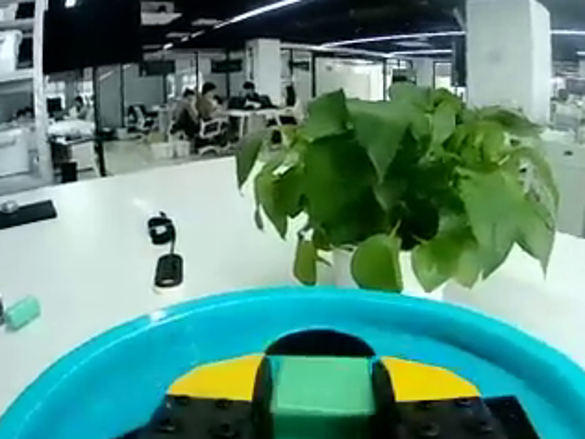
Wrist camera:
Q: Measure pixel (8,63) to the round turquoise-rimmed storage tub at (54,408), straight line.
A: 88.1 inches
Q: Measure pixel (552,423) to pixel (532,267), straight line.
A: 23.5 inches
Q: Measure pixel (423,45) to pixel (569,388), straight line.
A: 234.7 inches
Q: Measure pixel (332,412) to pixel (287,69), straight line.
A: 236.5 inches
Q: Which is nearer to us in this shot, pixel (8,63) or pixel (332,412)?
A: Pixel (332,412)
